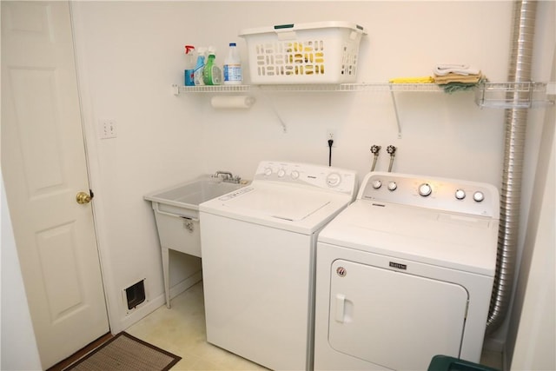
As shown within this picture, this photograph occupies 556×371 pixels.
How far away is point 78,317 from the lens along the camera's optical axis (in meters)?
2.16

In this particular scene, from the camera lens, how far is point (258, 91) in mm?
2564

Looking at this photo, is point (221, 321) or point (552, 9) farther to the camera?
point (221, 321)

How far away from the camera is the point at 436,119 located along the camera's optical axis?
6.72ft

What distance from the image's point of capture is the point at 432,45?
6.51 ft

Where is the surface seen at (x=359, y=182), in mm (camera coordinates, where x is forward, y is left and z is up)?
(2309, -519, 17)

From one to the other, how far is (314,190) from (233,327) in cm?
94

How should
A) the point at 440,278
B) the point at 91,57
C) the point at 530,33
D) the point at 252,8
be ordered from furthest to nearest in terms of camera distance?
the point at 252,8, the point at 91,57, the point at 530,33, the point at 440,278

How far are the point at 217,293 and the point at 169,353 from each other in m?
0.52

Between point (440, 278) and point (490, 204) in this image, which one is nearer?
point (440, 278)

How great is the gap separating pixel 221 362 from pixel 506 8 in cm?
244

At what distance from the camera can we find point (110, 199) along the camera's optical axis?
221 cm

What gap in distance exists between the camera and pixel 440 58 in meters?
1.98

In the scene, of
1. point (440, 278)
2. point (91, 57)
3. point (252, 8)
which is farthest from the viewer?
point (252, 8)

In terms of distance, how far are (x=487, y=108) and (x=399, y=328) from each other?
47.4 inches

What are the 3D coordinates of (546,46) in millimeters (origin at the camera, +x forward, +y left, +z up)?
(1718, -1279, 661)

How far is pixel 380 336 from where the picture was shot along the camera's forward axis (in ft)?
5.27

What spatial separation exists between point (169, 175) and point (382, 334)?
1758 millimetres

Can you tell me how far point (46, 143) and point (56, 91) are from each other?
279mm

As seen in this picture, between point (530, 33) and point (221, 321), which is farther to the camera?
point (221, 321)

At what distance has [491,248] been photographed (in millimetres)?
1469

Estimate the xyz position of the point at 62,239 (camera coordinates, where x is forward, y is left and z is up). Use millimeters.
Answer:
(2023, 1205, -302)

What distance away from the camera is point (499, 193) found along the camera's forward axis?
191cm
